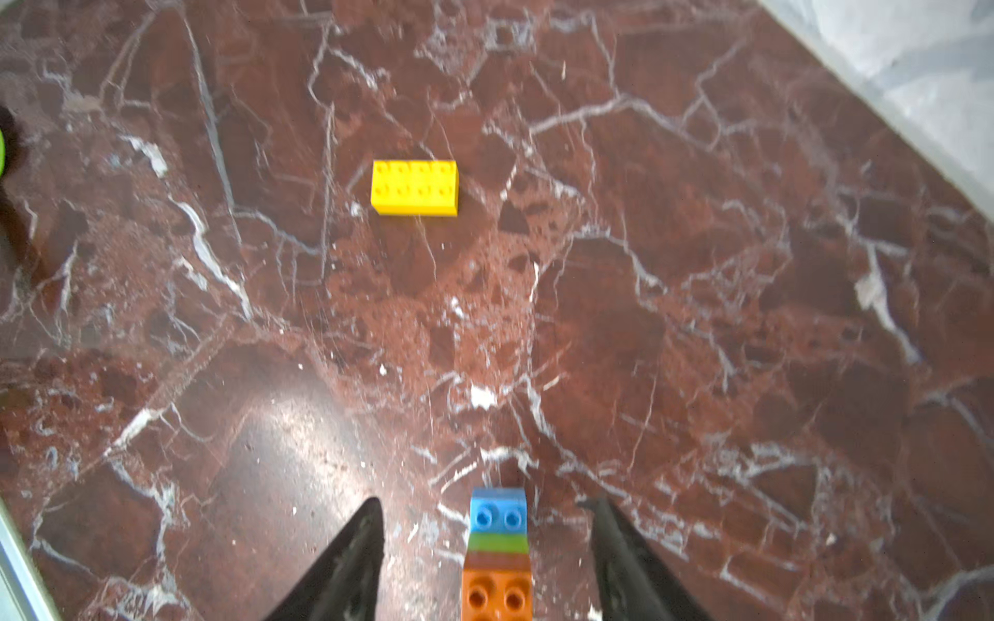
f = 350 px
**Question:** how long the yellow brick @ (415,188) is, in inches? Leave out the unit.
**Answer:** 2.6

**Question:** The small orange lego brick @ (495,572) and the green brick @ (484,542): distance, in inches? Leave out the unit.
**Answer:** 0.9

**Question:** Tell me the distance from the camera to the green brick @ (484,542). Use inches. Leave out the unit.
**Answer:** 7.2

**Question:** Depth to the small orange lego brick @ (495,572), please. Use inches. Leave out the unit.
**Answer:** 6.3

